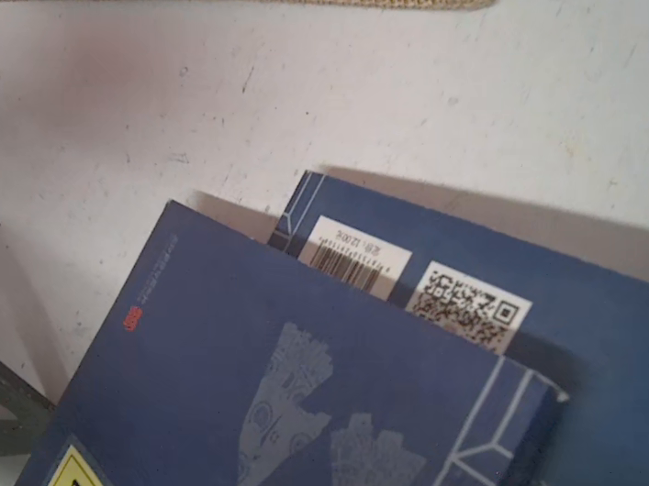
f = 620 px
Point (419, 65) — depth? 7.3 inches
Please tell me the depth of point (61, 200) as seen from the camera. 8.9 inches
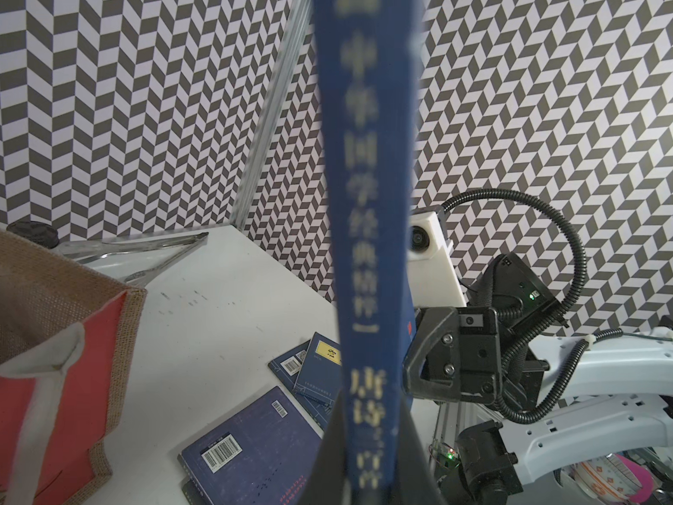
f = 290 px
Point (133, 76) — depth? 19.7 inches
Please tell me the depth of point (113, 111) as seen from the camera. 19.9 inches
